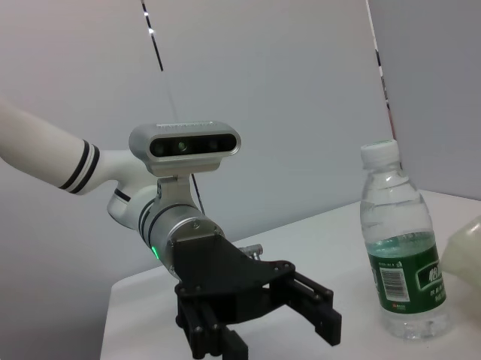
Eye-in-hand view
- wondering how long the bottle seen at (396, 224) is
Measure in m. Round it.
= 0.18
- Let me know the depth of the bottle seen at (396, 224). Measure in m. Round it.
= 0.39
